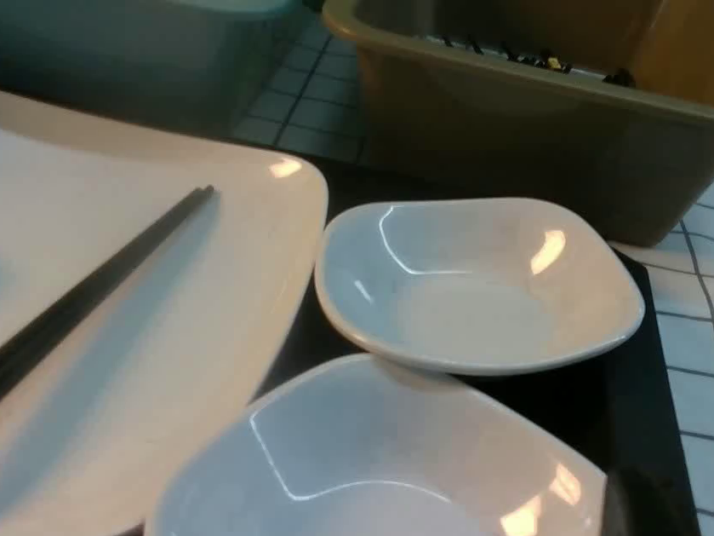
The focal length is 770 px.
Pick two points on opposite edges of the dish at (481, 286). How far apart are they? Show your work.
Physical span ≈ 13.6 cm
Opposite edges: (318, 294), (632, 280)
Span in pixels = √((632 − 318)² + (294 − 280)²) = 314 px
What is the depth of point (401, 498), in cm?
27.5
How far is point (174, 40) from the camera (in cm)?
38.3
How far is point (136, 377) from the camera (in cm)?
29.6
